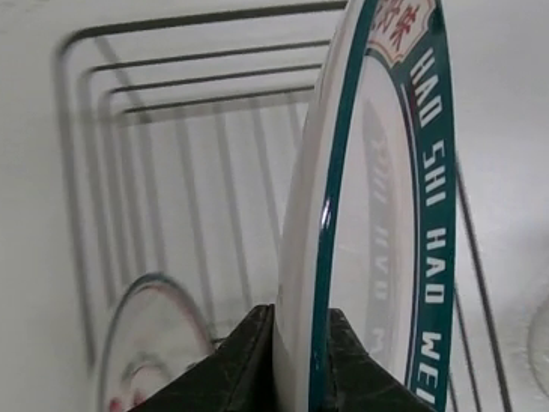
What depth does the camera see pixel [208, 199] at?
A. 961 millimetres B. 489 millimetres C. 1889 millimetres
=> B. 489 millimetres
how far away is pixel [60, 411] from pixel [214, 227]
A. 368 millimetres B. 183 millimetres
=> B. 183 millimetres
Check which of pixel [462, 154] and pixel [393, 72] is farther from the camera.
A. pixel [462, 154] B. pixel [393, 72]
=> A. pixel [462, 154]
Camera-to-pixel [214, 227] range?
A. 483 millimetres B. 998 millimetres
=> A. 483 millimetres
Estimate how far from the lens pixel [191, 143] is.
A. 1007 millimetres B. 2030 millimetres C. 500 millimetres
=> C. 500 millimetres
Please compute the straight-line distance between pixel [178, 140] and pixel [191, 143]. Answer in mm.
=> 11 millimetres
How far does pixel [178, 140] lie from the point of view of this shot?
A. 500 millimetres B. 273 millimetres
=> A. 500 millimetres
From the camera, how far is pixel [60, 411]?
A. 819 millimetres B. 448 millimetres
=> B. 448 millimetres
